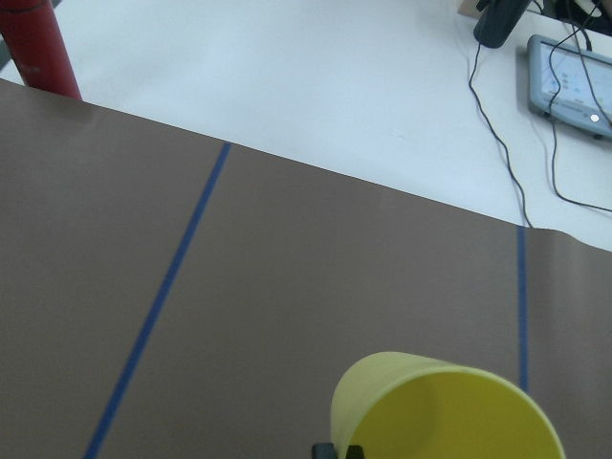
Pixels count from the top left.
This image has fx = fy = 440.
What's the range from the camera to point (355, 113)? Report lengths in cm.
77.5
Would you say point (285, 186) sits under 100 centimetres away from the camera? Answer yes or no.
yes
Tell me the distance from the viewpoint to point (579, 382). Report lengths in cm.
49.6
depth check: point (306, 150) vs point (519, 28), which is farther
point (519, 28)
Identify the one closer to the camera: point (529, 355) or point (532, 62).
point (529, 355)
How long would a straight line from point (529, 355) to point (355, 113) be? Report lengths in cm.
47.2
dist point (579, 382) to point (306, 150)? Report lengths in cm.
48.1
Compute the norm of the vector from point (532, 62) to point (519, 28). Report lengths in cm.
14.3
